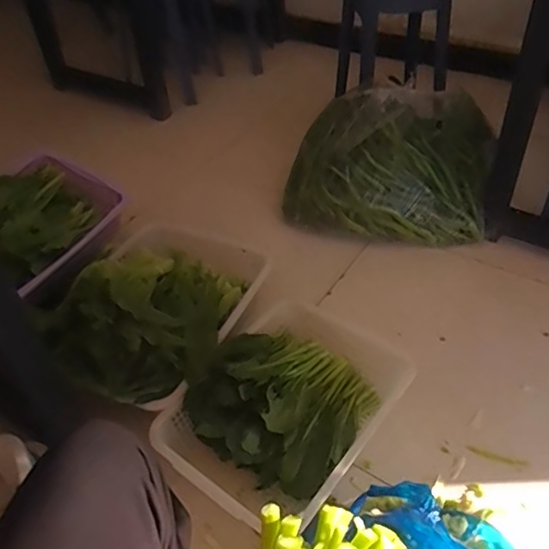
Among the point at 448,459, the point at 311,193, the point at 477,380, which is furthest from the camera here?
the point at 311,193

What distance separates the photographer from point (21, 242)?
106.5cm

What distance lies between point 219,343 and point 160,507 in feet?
1.599

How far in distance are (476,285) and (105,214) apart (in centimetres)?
79.7

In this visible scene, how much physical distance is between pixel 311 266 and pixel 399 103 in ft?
1.358

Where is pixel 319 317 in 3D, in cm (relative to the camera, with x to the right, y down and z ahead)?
(9.3, 8.8, 113.1)

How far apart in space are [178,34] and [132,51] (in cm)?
17.0

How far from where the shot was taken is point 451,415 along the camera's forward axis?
0.977 metres

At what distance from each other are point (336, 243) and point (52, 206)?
633 mm

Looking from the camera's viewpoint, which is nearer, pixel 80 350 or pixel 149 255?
pixel 80 350

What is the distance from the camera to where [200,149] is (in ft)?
5.392

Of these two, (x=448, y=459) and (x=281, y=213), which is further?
(x=281, y=213)

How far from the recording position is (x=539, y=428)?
949mm

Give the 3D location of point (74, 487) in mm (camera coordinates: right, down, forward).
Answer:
(-160, 170, 438)

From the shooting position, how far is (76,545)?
42.5cm

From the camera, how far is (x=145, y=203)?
144.4 cm

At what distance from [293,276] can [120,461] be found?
804 millimetres

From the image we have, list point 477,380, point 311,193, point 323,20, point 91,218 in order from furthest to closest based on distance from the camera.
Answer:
1. point 323,20
2. point 311,193
3. point 91,218
4. point 477,380

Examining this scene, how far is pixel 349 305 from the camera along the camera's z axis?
118.2 cm

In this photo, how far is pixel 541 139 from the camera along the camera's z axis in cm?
122.4

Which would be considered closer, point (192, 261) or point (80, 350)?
point (80, 350)

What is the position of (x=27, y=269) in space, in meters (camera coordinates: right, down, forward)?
(-0.462, -0.009, 1.027)

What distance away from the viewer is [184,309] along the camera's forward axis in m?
1.008
